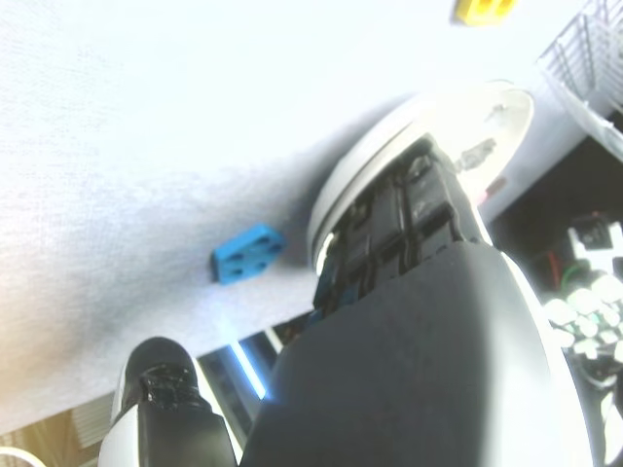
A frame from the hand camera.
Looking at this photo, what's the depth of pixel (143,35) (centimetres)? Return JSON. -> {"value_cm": 7.9}
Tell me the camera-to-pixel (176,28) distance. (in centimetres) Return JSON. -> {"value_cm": 8.3}
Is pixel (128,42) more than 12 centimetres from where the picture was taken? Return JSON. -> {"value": false}
